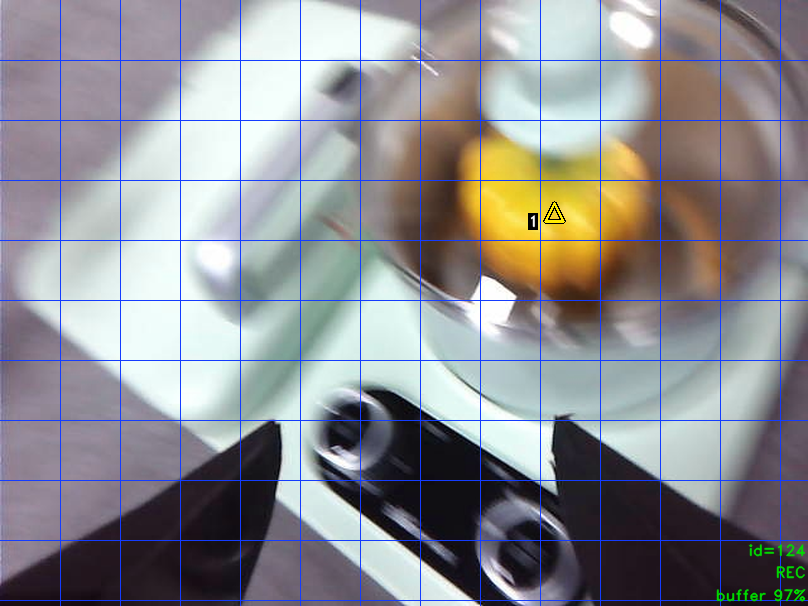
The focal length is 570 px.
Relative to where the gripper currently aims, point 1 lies 6 centimetres to the right and 2 centimetres up.
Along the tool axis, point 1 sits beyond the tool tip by 13 centimetres.
